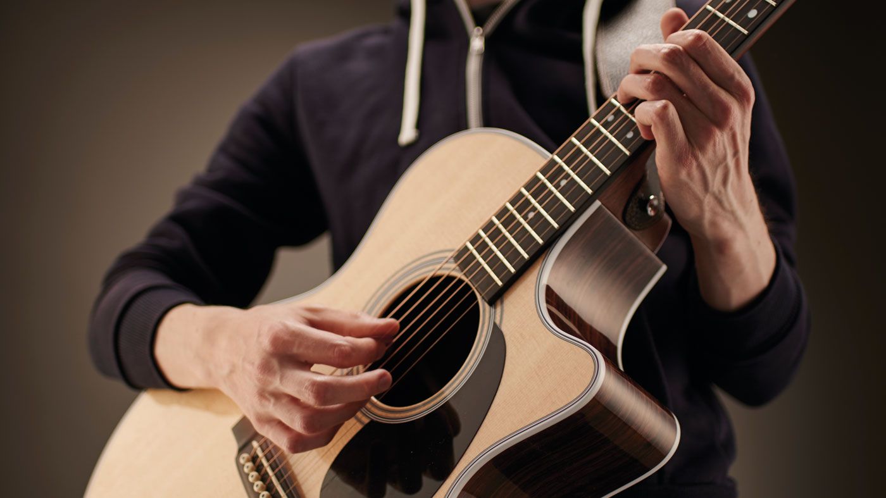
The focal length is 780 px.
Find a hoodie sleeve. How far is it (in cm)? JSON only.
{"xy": [779, 307], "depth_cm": 70.8}
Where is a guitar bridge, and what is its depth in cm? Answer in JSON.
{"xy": [261, 464], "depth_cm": 68.4}
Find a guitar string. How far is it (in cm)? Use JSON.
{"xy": [478, 269], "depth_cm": 64.6}
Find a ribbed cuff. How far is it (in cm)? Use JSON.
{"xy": [750, 317], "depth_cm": 69.6}
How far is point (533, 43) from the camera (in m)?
0.837
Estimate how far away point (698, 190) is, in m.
0.604
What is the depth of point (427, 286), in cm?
68.8
